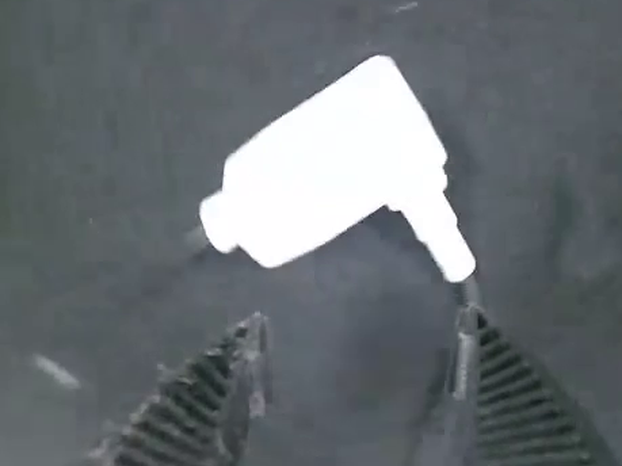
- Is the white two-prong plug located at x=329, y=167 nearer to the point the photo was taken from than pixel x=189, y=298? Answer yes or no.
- yes
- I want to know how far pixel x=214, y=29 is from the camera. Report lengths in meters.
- 0.149 m
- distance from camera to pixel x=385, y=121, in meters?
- 0.138 m
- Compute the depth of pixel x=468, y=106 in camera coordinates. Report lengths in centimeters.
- 15.8 cm
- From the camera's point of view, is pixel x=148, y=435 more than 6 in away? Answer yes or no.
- no
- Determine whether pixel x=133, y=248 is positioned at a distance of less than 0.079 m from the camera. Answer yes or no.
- no
